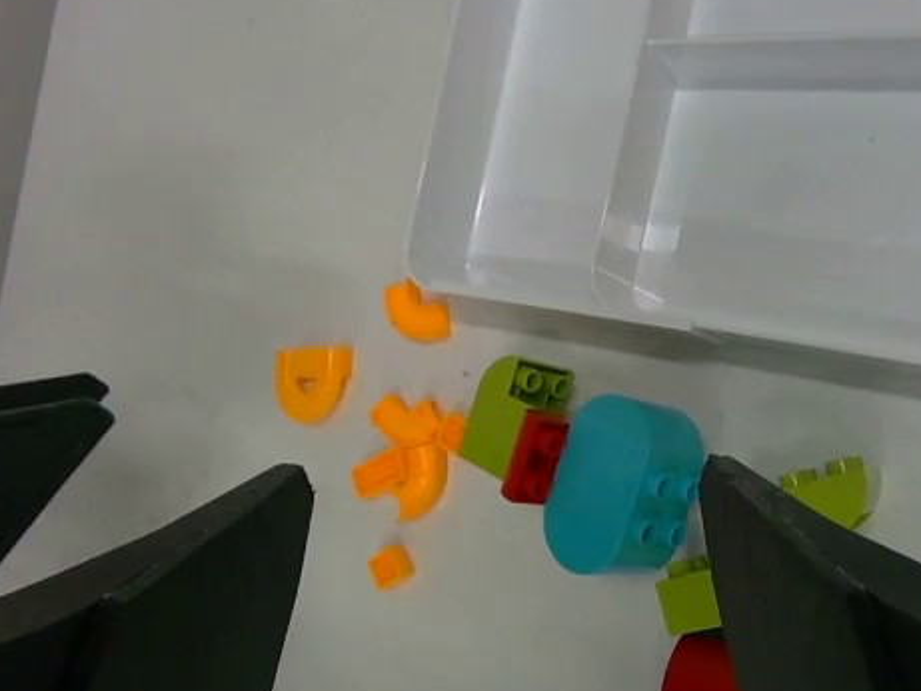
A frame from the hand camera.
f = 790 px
[request] Tell me: left or right, which way does the small teal block @ (628, 480) have to move in this photo to be in line with the gripper?
A) left
B) right
[reply] A
[request] Determine whether a 23 centimetres forward translation of the gripper leaves the fingertips short of the point level with the green brick @ (516, 384).
A) No
B) Yes
[reply] A
